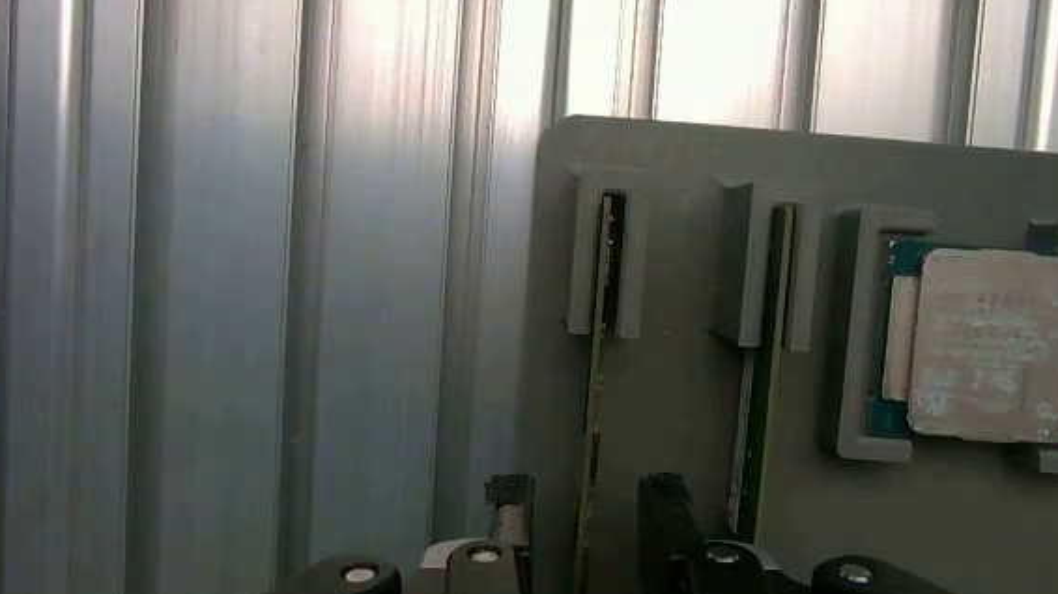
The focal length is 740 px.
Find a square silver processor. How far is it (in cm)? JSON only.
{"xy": [999, 329], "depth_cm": 16.4}
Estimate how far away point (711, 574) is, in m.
0.100
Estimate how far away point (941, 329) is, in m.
0.164
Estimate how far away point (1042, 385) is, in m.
0.165
